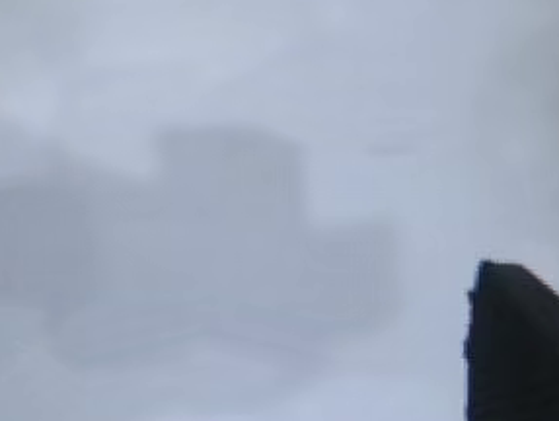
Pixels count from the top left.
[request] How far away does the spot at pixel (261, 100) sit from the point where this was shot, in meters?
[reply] 0.182 meters
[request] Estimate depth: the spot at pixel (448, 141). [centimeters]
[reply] 19.3 centimeters
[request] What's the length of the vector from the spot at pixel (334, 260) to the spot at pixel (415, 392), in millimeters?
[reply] 32 millimeters
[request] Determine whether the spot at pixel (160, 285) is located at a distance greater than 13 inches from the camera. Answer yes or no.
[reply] No
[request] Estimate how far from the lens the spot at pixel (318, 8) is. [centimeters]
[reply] 18.1 centimeters
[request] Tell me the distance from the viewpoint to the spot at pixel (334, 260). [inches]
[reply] 7.6 inches
